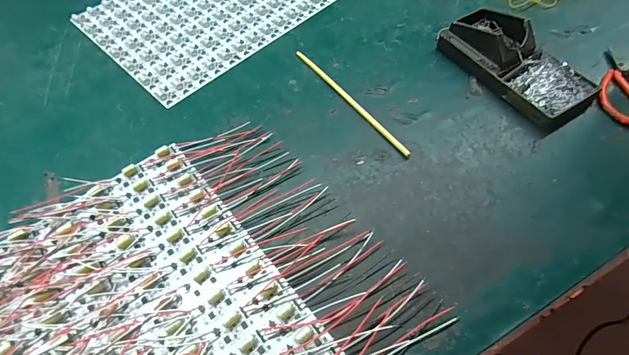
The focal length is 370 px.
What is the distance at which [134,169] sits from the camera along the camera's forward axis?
359 millimetres

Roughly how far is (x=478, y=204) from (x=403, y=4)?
313mm

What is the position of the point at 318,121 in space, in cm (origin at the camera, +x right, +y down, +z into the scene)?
(0.4, -5.9, 39.2)

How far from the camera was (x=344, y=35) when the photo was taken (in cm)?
47.1

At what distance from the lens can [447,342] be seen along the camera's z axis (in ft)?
0.886

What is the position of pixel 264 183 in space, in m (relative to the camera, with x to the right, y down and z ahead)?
(-0.047, 0.005, 0.348)

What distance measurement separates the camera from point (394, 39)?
1.523ft

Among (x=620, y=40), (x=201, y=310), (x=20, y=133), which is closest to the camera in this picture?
(x=201, y=310)

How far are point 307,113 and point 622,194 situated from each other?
0.998 ft

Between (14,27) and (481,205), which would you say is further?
(14,27)

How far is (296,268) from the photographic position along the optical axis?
0.305 meters

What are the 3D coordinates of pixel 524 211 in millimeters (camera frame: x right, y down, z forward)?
(184, 30, 323)

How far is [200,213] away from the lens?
332 millimetres

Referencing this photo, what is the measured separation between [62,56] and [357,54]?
1.227 ft

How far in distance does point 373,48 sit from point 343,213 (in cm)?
23.2

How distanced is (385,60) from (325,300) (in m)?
0.291

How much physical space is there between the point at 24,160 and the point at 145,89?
0.463 feet

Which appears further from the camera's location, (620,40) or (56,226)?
(620,40)

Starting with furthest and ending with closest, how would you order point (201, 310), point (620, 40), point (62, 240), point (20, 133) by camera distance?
point (620, 40) → point (20, 133) → point (62, 240) → point (201, 310)

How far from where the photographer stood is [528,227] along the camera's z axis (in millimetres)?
315

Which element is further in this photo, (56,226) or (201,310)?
(56,226)

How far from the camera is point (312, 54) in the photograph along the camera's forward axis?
453 millimetres

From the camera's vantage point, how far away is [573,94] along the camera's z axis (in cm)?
38.9
